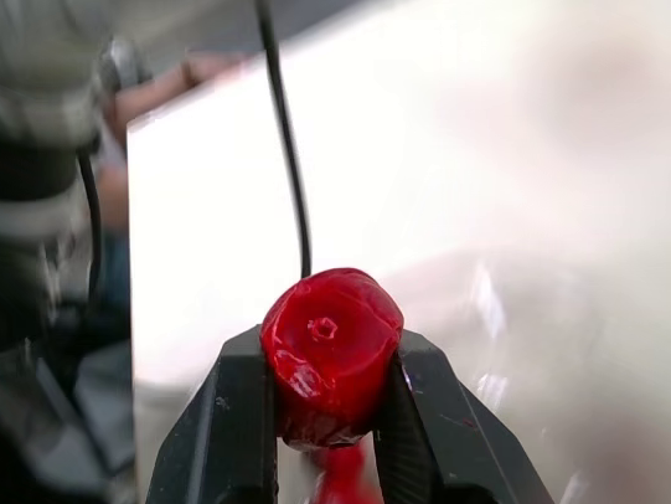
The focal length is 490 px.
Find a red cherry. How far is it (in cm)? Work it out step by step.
Pixel: (330, 335)
Edge pixels: (321, 273), (354, 441)
Size in the image = √((354 − 321)² + (441 − 273)²) = 171 px
True size ≈ 2.8 cm
Distance from the camera = focal length × true size ÷ size in the image = 490 × 2.8 ÷ 171 = 8.0 cm
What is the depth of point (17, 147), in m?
0.185
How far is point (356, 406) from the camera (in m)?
0.073
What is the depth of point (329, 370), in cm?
7.2
